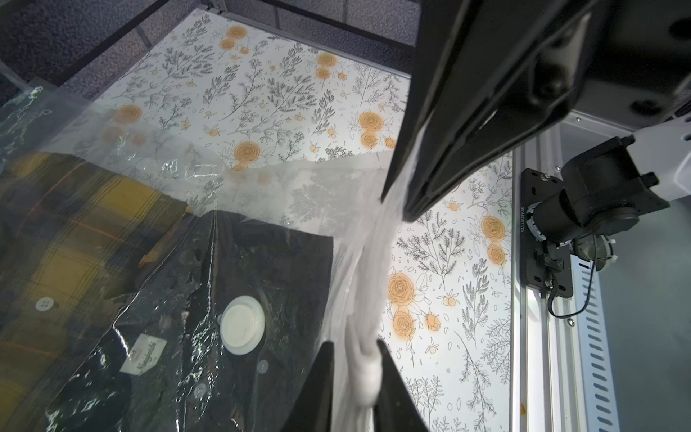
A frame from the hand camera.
Which edge of the image, right or left, is the gripper closer to than the round white valve cap located at x=241, y=321 is? Return JSON.
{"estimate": "right"}
Which half of a non-mirrored copy of this photo contains the part of the yellow-and-dark plaid shirt located at x=82, y=221, left or right? Return JSON.
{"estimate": "left"}
